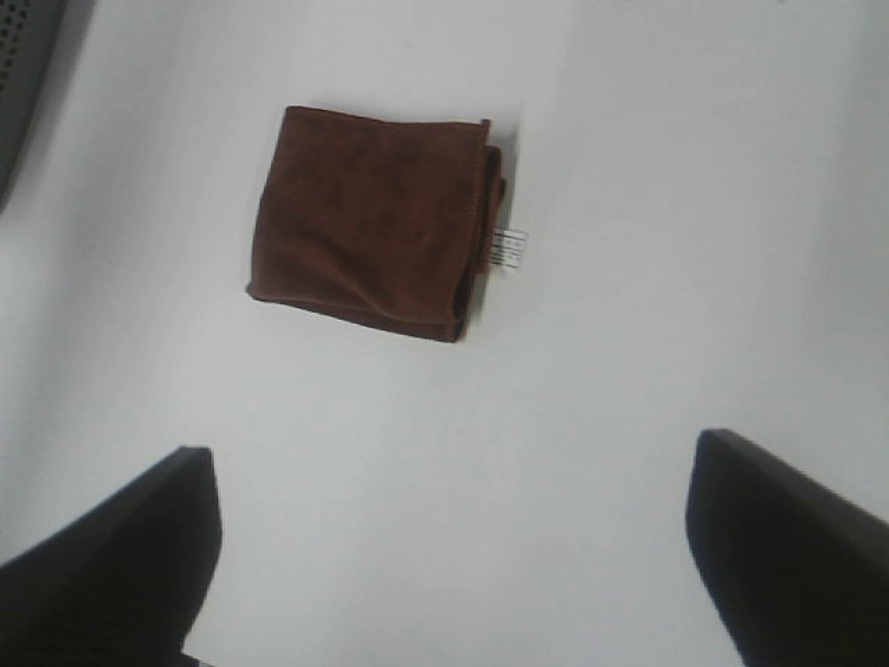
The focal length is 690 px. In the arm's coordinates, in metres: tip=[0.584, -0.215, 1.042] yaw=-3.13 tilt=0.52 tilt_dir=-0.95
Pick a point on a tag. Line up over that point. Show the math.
Tag: pixel (510, 249)
Where the gripper would land: (591, 390)
Error right in the picture ≈ -0.050 m
Error up in the picture ≈ 0.087 m
Picture right, in the arm's axes = (cos(yaw), sin(yaw)) = (cos(-3.13), sin(-3.13)) = (-1.000, -0.012)
Picture up, in the arm's axes = (-sin(yaw), cos(yaw)) = (0.012, -1.000)
Move = error right × picture right + error up × picture up = -0.050 × (-1.000, -0.012) + 0.087 × (0.012, -1.000) = (0.051, -0.086) m
New position = tip + move = (0.584, -0.215) + (0.051, -0.086) = (0.635, -0.301) m
Distance to move = √(0.051² + (-0.086)²) = 0.100 m
Already lined up (within 0.02 m)? 0.100 ≥ 0.02, so no
